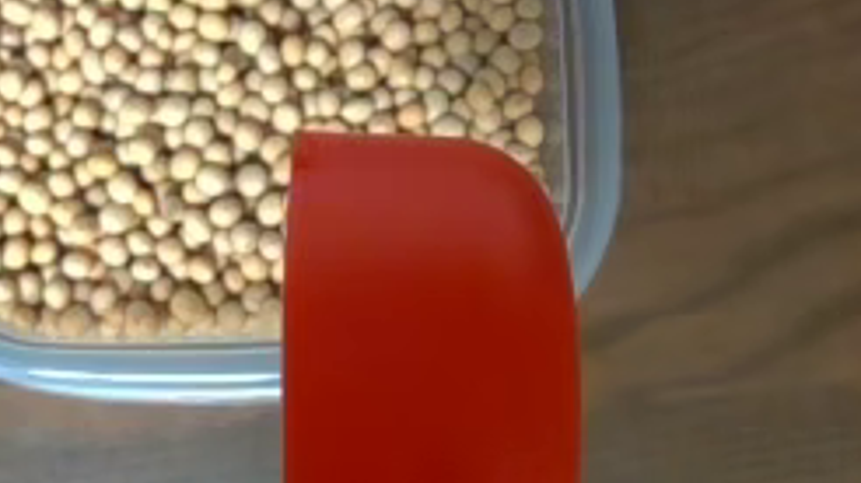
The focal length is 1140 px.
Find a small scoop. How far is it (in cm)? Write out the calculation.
Position in the image: (432, 390)
Edge pixels: (285, 436), (579, 442)
Apparent size = √((579 − 285)² + (442 − 436)²) = 294 px
Actual size ≈ 2.5 cm
Distance = focal length × actual size ÷ apparent size = 1140 × 2.5 ÷ 294 = 9.7 cm
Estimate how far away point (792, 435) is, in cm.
30.3
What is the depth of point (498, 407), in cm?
9.5
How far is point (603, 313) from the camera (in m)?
0.305
